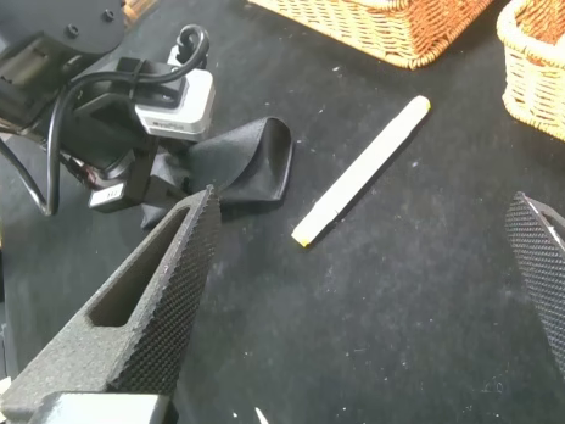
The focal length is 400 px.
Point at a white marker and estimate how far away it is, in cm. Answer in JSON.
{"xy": [326, 208], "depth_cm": 30.8}
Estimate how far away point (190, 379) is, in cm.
29.5
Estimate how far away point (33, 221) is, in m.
0.500
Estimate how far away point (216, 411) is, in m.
0.274
